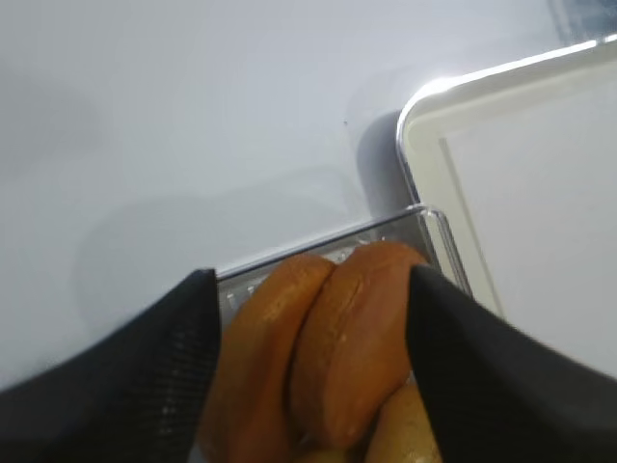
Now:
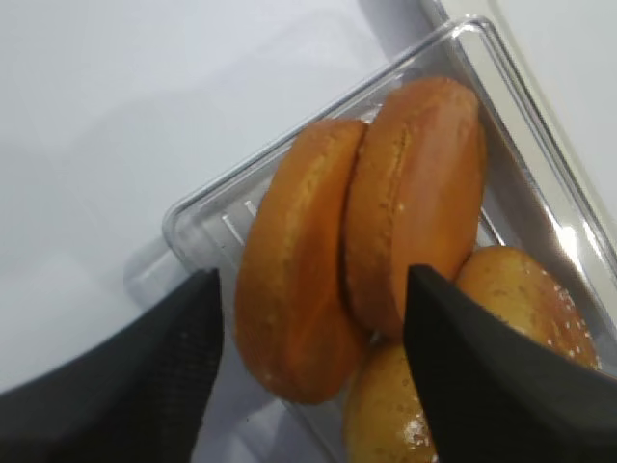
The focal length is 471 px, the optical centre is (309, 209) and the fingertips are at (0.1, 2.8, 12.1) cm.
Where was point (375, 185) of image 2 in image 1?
[328, 316]
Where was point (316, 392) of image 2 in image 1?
out of view
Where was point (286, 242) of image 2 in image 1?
[250, 343]
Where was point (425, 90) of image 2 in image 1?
[384, 252]
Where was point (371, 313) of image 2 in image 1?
[304, 415]
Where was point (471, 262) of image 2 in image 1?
[398, 394]
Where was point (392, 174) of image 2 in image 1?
[343, 311]
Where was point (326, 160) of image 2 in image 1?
[296, 289]
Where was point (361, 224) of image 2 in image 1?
[310, 343]
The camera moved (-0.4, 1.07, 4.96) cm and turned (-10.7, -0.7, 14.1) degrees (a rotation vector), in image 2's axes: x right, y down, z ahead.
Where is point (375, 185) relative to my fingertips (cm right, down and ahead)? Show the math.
Same point in image 1: (328, 316)
Lens distortion: small
Corrected for the turn = (328, 316) rotated by (10.7, 0.7, -14.1) degrees = (348, 219)
Parallax in y = 219 - 185 = 34 px
Pixels from centre = 219 - 209 = 10 px
Depth = (focal length * move down - pixels from centre * move ahead) / parallax = (471 * 1.07 - 10 * 4.96) / 34 = (503.97 - 49.6) / 34 = 454.37 / 34 = 13.4 cm
Right of the camera = (x - centre x) * depth / focal length = (375 - 309) * 13.4 / 471 = 1.9 cm
Down from the camera = (y - centre y) * depth / focal length = (185 - 209) * 13.4 / 471 = -0.7 cm
Offset = (right, down, depth) - fingertips = (1.9, -0.7, 13.4) - (0.1, 2.8, 12.1) = (1.8, -3.5, 1.3) cm
Would closing now pinch that exact spot? no
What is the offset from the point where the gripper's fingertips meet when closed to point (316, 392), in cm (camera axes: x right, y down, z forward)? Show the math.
Same point in image 1: out of view, so can't triangulate
Depth by eye ~ 14.8 cm
Right of the camera = (x - centre x) * depth / focal length = (316 - 309) * 14.8 / 471 = 0.2 cm
Down from the camera = (y - centre y) * depth / focal length = (392 - 209) * 14.8 / 471 = 5.8 cm
Offset = (right, down, depth) - fingertips = (0.2, 5.8, 14.8) - (0.1, 2.8, 12.1) = (0.1, 3.0, 2.7) cm
Would closing now pinch that exact spot? no
